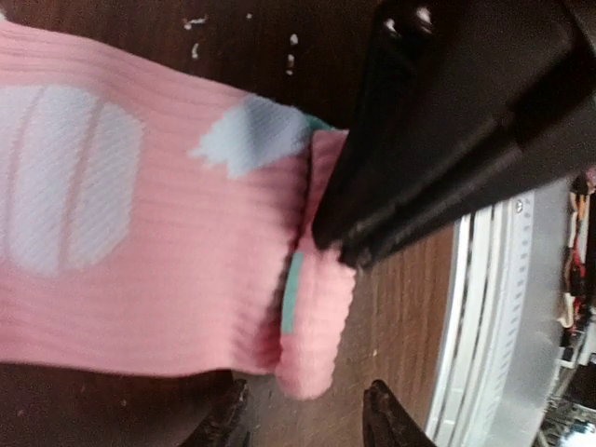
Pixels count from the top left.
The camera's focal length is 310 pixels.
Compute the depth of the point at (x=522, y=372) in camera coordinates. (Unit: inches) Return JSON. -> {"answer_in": 11}
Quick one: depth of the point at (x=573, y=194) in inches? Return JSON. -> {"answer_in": 13}
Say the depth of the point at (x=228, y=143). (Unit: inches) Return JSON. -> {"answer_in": 3}
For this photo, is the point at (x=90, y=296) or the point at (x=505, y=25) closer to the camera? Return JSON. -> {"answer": "point at (x=505, y=25)"}
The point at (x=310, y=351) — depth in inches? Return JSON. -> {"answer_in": 3}
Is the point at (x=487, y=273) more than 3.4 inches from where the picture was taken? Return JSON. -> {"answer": true}
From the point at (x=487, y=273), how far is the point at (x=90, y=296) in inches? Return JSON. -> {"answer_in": 8}
